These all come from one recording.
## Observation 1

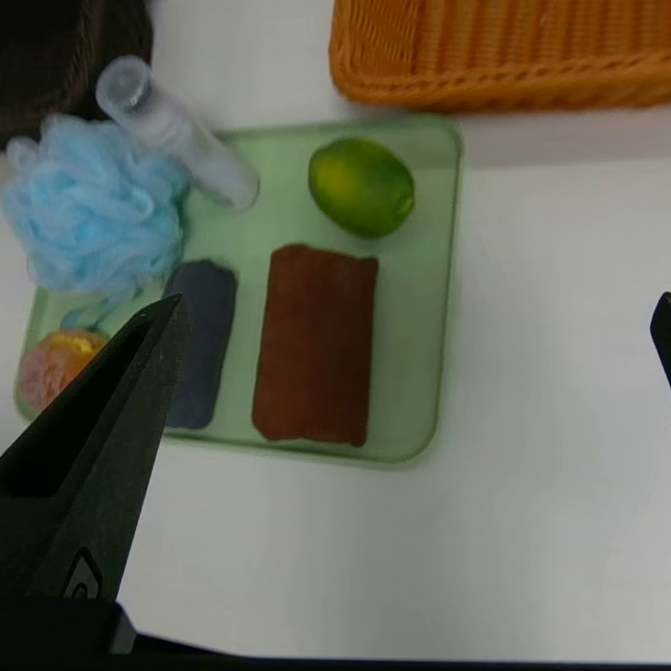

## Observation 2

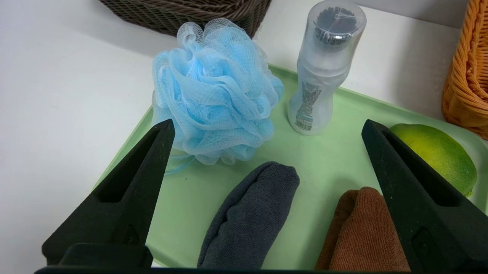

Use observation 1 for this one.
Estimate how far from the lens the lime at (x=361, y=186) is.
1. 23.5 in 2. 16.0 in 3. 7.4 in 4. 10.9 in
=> 2
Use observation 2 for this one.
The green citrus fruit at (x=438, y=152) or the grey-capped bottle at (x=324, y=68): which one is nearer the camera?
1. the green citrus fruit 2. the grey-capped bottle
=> 2
